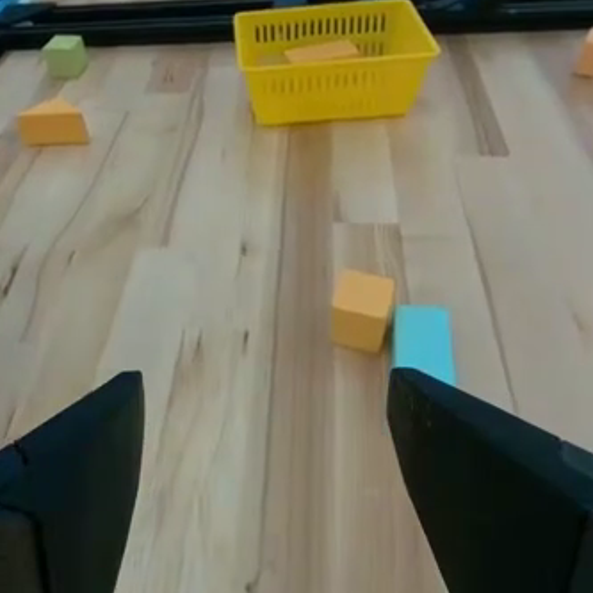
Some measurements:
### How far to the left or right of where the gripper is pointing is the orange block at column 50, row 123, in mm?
Left: 147 mm

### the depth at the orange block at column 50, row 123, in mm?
482 mm

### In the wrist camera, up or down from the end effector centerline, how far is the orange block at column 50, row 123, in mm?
Up: 27 mm

